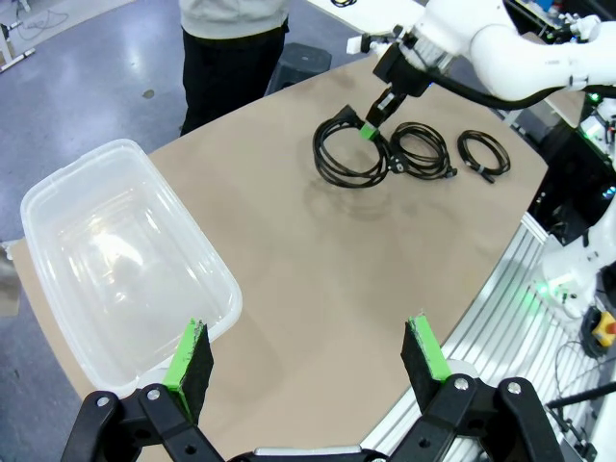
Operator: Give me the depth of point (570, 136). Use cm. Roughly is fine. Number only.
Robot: 138
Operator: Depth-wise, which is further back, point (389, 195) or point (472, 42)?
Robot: point (389, 195)
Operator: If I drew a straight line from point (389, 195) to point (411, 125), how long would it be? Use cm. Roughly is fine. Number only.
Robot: 22
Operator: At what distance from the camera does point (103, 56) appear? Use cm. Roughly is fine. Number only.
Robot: 200
